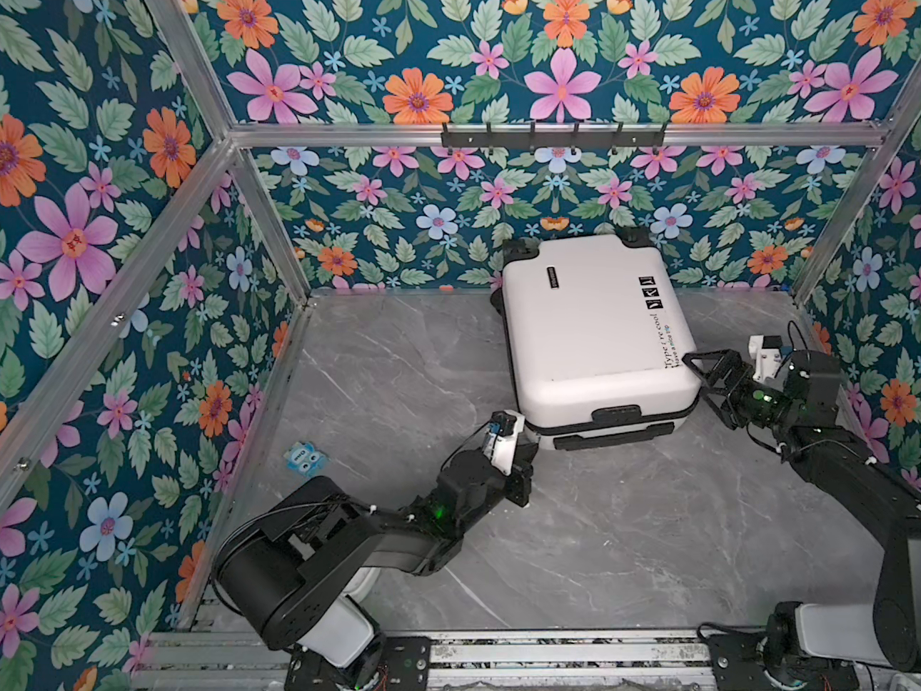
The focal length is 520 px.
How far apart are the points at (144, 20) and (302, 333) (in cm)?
61.4
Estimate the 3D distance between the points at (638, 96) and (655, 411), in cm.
54.4
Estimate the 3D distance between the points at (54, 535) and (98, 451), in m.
0.110
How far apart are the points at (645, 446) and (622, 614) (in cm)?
28.9
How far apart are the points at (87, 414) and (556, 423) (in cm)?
64.6
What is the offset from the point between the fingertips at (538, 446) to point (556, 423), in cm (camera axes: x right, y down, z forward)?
2.9, -4.2, -1.4
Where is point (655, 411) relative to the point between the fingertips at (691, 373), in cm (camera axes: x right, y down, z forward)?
-5.9, 6.3, 0.1
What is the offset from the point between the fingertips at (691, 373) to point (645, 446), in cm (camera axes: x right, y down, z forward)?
-5.5, 14.3, 9.9
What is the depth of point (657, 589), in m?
0.821
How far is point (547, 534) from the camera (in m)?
0.876
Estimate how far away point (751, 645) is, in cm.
76.0
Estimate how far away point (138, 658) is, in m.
0.759
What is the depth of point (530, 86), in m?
0.894
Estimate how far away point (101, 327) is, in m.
0.653
